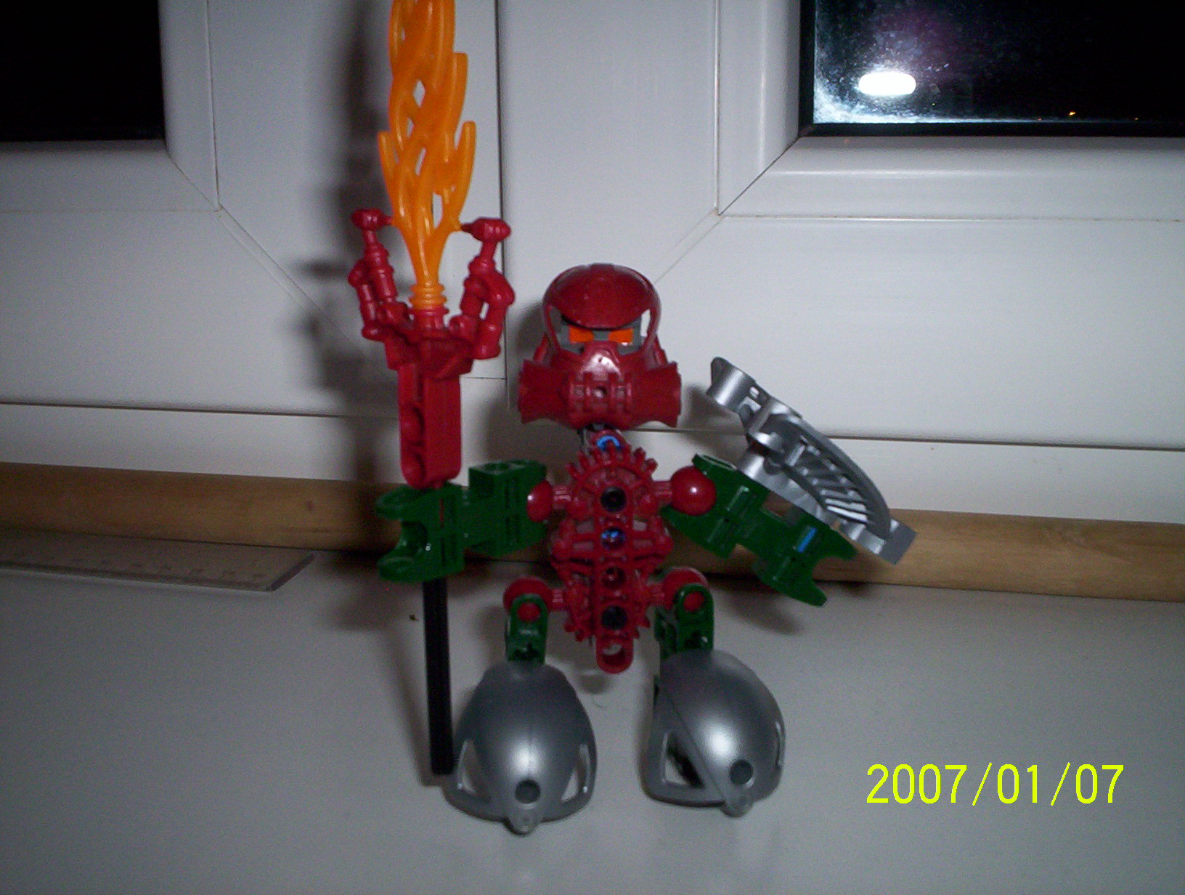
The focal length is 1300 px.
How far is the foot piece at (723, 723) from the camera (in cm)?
25.6
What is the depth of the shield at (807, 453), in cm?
25.9
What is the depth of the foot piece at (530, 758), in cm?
25.2
